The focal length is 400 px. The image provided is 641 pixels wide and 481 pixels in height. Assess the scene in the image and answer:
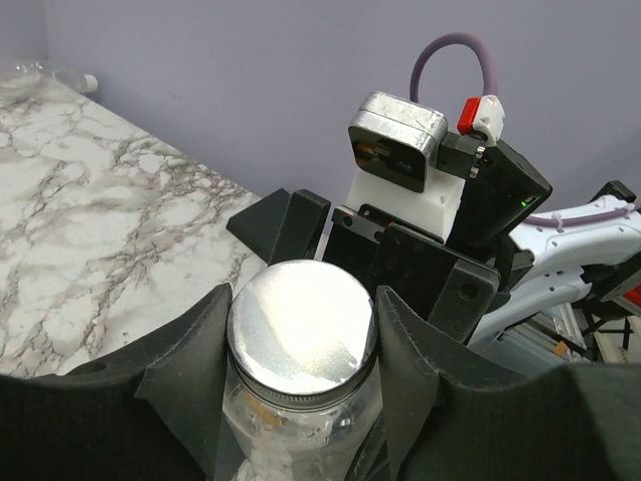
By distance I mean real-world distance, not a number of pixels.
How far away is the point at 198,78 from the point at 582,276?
667mm

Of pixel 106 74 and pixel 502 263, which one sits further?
pixel 106 74

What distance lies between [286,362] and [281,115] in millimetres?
635

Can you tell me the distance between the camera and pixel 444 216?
0.20 metres

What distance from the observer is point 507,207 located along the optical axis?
244 millimetres

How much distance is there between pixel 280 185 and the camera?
78.5 cm

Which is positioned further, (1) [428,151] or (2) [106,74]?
(2) [106,74]

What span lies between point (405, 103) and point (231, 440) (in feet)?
1.31

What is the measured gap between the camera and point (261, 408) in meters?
0.13

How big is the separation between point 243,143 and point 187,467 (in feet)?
2.34

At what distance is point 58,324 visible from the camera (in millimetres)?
446

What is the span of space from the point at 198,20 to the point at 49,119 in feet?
0.97

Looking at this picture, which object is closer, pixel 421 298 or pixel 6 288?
pixel 421 298

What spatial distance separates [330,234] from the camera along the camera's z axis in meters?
0.24

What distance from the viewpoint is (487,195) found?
24.4 centimetres

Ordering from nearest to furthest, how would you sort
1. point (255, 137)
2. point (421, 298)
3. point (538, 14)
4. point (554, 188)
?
point (421, 298)
point (538, 14)
point (554, 188)
point (255, 137)

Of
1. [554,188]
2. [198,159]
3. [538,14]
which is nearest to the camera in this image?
[538,14]

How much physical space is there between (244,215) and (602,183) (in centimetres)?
59.0

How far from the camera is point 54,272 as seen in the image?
484mm

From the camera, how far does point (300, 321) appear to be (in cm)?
13.4

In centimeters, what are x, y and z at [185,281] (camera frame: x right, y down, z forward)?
(-19.3, 5.8, 56.3)

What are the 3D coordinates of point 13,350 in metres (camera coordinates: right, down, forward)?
(-0.322, 0.115, 0.409)

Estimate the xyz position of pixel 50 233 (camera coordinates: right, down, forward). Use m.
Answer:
(-0.355, -0.009, 0.517)
